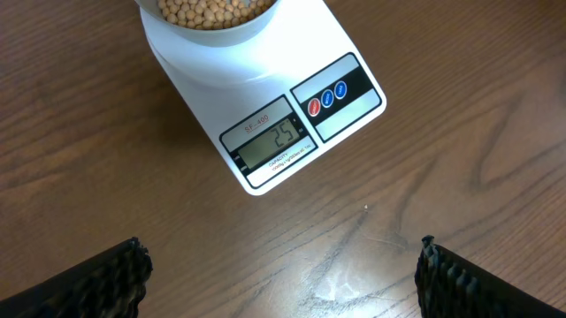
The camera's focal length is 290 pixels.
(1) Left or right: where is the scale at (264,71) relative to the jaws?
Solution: left
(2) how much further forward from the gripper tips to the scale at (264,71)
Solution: 0.175 meters
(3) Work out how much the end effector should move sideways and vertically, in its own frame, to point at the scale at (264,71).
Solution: left by 0.017 meters, then up by 0.032 meters
